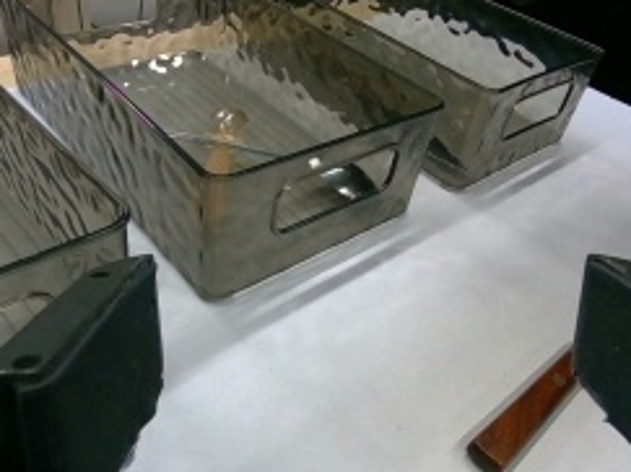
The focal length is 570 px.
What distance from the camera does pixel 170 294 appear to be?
0.279m

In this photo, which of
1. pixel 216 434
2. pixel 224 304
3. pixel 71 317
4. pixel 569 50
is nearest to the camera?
pixel 71 317

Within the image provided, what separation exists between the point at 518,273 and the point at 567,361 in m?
0.072

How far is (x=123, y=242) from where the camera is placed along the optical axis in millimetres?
204

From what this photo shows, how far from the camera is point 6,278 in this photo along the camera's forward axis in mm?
178

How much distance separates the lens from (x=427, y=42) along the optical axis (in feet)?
1.755

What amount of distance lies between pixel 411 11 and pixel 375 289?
0.343 metres

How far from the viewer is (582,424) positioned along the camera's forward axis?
0.253m

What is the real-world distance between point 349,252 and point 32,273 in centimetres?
17.7

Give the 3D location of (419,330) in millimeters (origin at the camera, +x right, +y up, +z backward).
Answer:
(53, -48, -283)

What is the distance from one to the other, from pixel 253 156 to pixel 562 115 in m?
0.239

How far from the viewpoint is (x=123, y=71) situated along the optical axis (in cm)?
44.6

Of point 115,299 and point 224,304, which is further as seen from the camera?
point 224,304

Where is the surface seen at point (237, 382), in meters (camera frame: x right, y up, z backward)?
(-0.034, -0.064, -0.245)

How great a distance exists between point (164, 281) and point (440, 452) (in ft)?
0.506

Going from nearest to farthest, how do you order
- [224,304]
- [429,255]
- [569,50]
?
[224,304]
[429,255]
[569,50]

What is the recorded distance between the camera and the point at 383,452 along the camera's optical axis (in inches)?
9.03

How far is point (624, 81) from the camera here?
773 millimetres

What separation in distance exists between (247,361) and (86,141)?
0.167 meters

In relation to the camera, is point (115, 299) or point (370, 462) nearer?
point (115, 299)

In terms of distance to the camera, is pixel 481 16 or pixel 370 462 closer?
pixel 370 462

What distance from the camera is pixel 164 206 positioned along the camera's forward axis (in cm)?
27.1

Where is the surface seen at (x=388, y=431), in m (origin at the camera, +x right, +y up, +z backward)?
(0.031, -0.083, -0.237)
